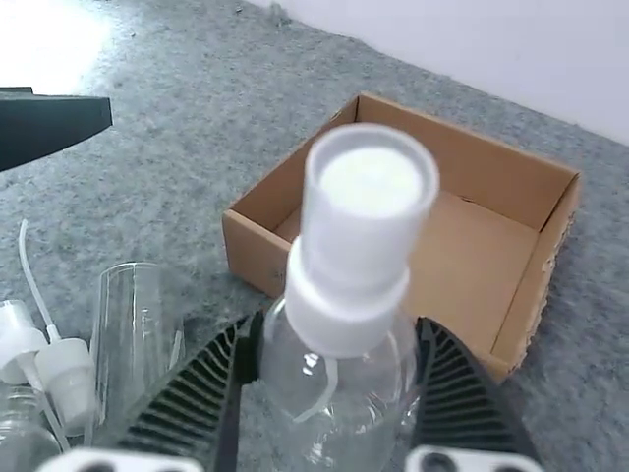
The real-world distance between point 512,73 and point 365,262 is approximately 0.399 meters.
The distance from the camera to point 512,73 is 0.406 meters.
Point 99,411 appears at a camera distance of 0.206 meters.
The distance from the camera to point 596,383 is 0.237 meters.
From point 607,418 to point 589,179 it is 0.195 meters.
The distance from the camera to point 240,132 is 0.365 meters.
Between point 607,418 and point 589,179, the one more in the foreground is point 607,418.
